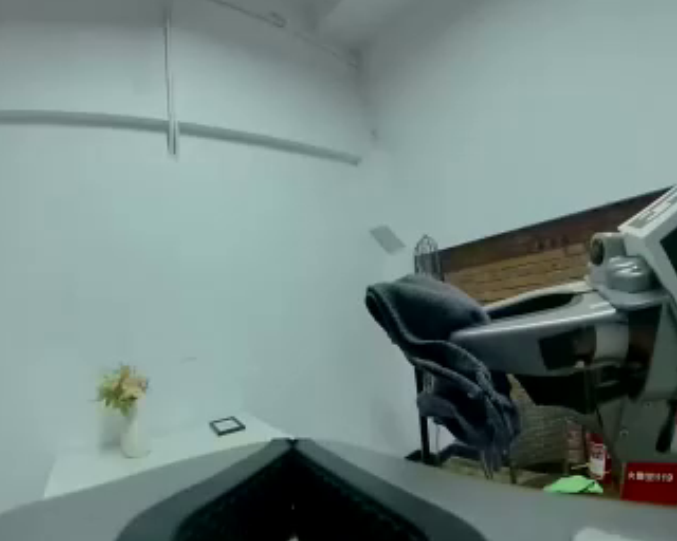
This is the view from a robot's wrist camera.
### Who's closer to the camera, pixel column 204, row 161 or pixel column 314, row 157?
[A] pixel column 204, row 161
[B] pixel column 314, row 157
A

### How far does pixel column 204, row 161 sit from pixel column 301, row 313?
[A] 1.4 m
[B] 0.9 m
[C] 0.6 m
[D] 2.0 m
B

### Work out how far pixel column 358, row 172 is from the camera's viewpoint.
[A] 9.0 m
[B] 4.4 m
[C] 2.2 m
C

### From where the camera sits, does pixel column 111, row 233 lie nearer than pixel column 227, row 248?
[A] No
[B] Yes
B

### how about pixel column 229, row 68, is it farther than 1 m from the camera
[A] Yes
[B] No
A

